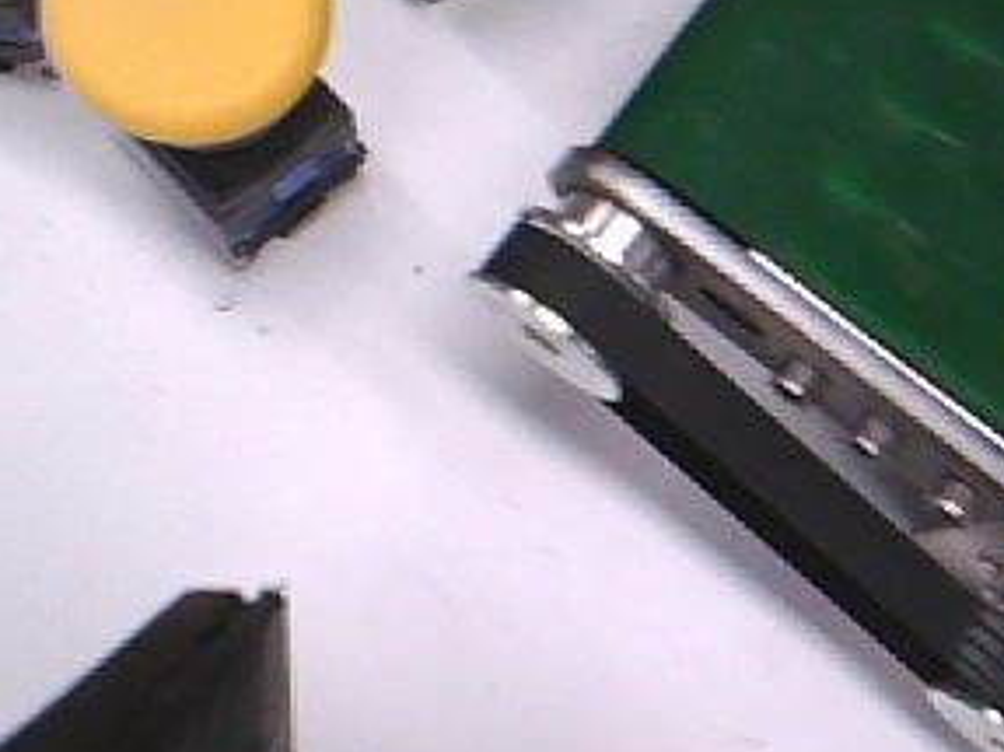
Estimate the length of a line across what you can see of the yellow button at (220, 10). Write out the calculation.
True size ≈ 3.9 cm
Endpoints: (43, 10), (330, 10)
Size in pixels = 330 - 43 = 287 px
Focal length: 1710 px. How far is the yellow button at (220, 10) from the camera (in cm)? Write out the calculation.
Depth = focal length × true size / size in pixels = 1710 × 3.9 / 287 = 23.2 cm
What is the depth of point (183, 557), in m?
0.293
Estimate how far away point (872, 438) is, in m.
0.249
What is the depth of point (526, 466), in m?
0.304
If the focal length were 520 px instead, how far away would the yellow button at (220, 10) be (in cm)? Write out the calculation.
Depth = focal length × true size / size in pixels = 520 × 3.9 / 287 = 7.1 cm
